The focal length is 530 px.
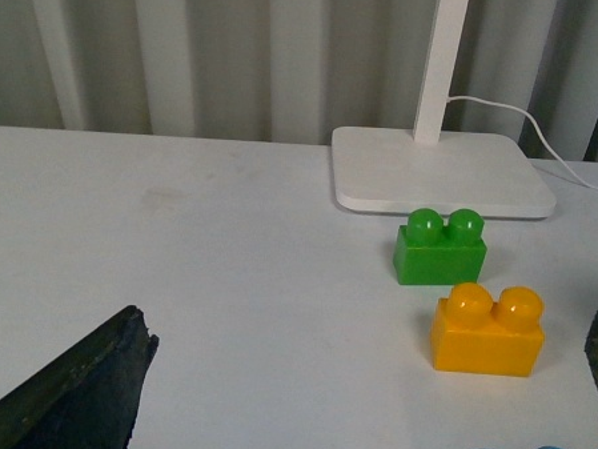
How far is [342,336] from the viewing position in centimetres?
37.3

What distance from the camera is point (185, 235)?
475 mm

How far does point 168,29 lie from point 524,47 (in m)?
0.40

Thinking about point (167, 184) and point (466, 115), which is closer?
point (167, 184)

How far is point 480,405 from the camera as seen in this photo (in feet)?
1.06

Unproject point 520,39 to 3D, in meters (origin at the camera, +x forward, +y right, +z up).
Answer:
(0.585, 0.247, 0.207)

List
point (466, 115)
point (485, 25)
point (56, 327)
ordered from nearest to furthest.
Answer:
point (56, 327) → point (485, 25) → point (466, 115)

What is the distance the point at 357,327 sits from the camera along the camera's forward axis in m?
0.38

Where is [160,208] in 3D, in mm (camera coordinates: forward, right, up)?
(511, -132, 15)

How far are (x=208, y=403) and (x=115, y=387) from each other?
253mm

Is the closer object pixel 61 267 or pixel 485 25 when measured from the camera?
pixel 61 267

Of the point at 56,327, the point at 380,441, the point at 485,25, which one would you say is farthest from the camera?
the point at 485,25

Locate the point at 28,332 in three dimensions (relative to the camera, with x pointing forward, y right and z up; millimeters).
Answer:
(370, -187, -75)

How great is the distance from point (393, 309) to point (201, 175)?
0.902ft

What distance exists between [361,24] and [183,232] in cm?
33.2

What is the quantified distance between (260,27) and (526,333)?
1.513 feet

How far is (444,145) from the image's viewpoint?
1.987 feet

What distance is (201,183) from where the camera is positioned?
1.824 ft

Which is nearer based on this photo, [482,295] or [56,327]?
[482,295]

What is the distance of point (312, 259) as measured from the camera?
448 millimetres

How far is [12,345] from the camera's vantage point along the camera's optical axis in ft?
1.18

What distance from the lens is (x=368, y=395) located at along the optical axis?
1.083 ft

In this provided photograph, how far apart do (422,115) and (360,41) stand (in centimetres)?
12.6
